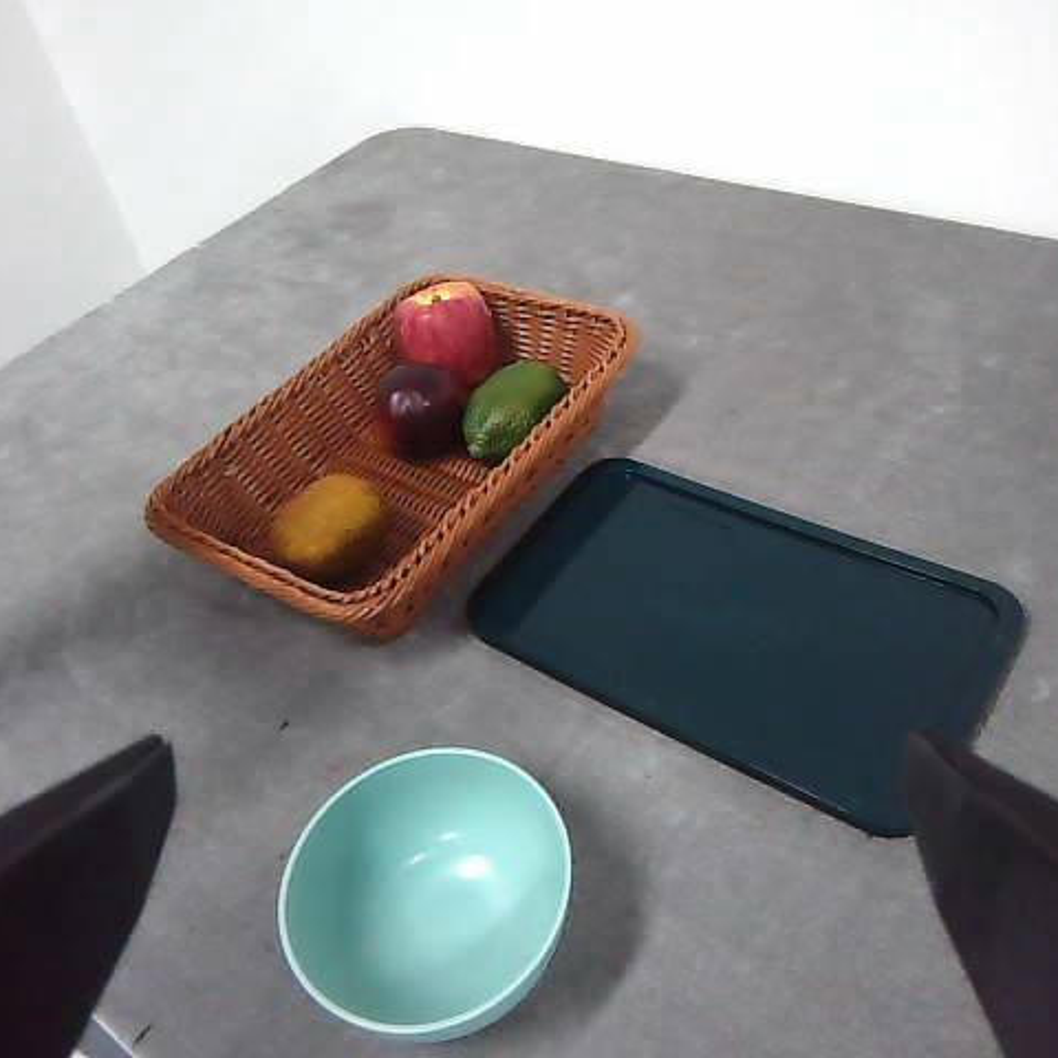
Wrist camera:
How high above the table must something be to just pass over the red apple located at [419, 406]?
6.9 centimeters.
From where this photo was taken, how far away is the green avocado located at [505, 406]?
60.7 centimeters.
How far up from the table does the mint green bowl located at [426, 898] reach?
5.4 centimeters.
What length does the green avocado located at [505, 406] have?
7.3 centimeters.
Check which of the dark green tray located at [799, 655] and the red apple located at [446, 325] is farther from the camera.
The red apple.
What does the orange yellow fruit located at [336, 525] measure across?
6.3 centimeters.
